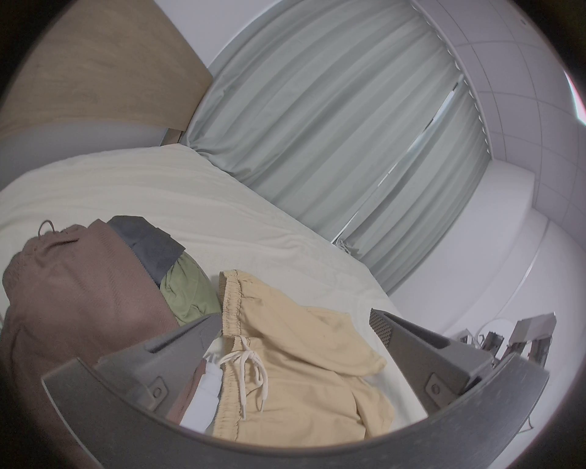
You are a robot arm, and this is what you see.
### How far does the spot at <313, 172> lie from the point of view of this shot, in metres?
Roughly 1.09 m.

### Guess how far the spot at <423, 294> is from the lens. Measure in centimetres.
Roughly 162 cm.

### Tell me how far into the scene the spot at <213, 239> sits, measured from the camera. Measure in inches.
Roughly 15 in.

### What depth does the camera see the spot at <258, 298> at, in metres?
Roughly 0.26 m.

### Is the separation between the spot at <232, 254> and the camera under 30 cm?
No.

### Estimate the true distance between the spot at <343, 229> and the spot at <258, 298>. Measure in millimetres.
Roughly 1250 mm.

